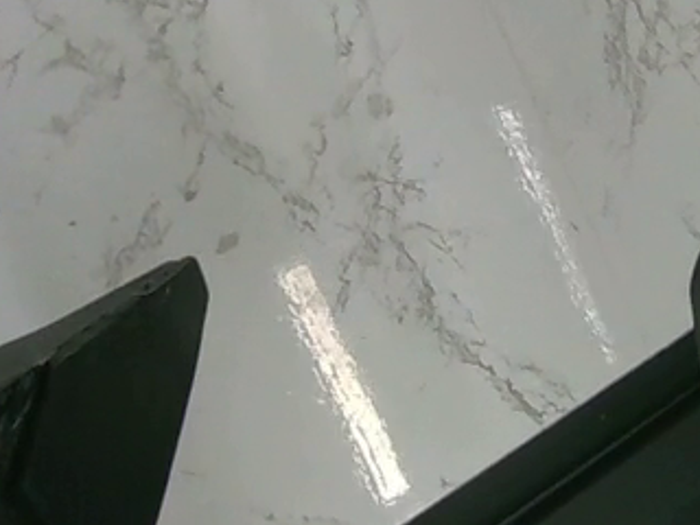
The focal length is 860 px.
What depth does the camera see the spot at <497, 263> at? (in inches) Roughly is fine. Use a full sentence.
The range from the camera to the spot at <497, 263> is 16 in.
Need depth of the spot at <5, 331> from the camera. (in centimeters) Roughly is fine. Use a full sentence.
From the lens, the spot at <5, 331> is about 33 cm away.
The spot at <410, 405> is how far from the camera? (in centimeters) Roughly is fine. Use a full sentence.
The estimated depth of the spot at <410, 405> from the camera is 38 cm.
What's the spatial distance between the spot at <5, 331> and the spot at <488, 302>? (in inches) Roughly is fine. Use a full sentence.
The spot at <488, 302> lies at a distance from the spot at <5, 331> of about 8 in.
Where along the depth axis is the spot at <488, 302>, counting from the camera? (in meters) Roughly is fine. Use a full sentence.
The spot at <488, 302> appears at a camera distance of 0.40 m.
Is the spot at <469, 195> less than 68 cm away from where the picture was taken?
Yes
